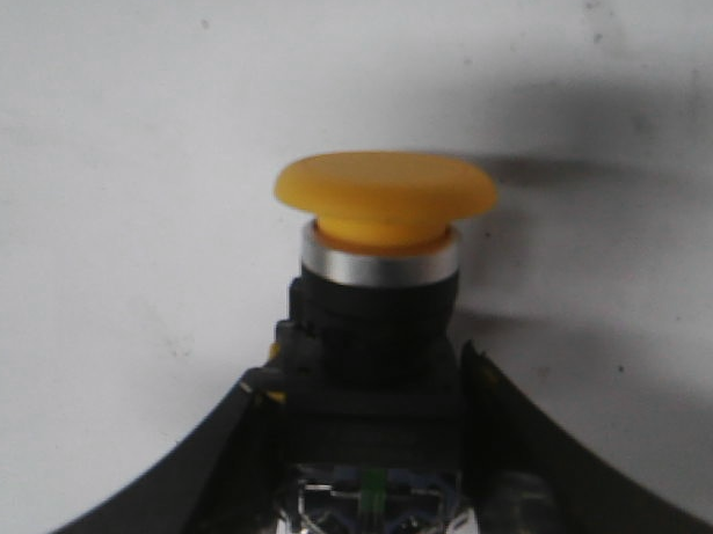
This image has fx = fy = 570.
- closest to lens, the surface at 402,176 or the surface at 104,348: surface at 402,176
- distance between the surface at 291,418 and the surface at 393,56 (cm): 8.4
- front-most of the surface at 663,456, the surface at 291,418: surface at 291,418
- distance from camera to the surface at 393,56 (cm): 13.0
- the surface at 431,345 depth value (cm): 10.2
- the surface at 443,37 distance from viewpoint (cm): 12.7
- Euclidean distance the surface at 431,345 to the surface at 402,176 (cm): 3.2
